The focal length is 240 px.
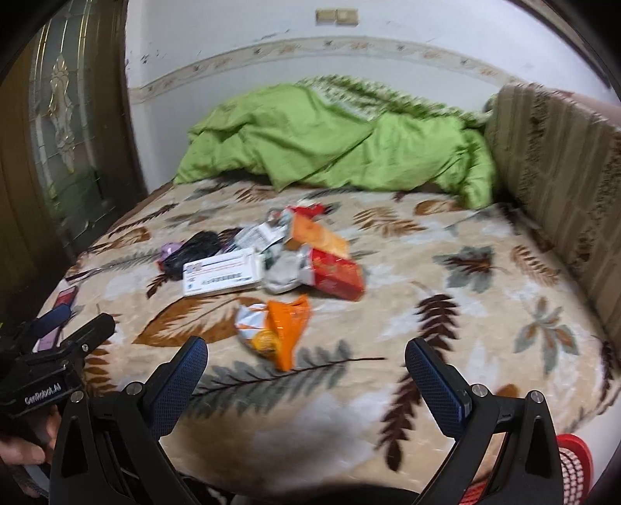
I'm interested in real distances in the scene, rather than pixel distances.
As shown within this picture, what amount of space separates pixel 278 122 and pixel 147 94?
89.1 cm

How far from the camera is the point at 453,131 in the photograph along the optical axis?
54.3 cm

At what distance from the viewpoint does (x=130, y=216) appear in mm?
607

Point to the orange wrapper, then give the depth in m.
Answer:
[283,326], 0.204 m

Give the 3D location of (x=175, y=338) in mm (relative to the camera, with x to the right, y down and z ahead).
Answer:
(-157, 85, 246)

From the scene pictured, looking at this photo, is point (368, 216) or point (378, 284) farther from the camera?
point (368, 216)

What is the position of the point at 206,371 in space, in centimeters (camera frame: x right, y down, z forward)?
(-10.3, 10.7, 21.4)

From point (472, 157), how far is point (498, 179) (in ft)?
0.343

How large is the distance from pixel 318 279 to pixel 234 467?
0.221m

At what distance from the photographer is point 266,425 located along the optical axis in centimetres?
17.4

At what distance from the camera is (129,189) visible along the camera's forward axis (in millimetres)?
899

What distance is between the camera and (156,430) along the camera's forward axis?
0.179 feet

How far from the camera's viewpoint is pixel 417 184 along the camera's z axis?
597 millimetres

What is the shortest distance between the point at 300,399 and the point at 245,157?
0.622 m

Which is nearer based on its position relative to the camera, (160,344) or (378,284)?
(160,344)

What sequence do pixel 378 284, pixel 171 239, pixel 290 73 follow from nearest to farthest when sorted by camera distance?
pixel 378 284, pixel 171 239, pixel 290 73

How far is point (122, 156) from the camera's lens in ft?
2.613

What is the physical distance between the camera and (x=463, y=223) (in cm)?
45.2
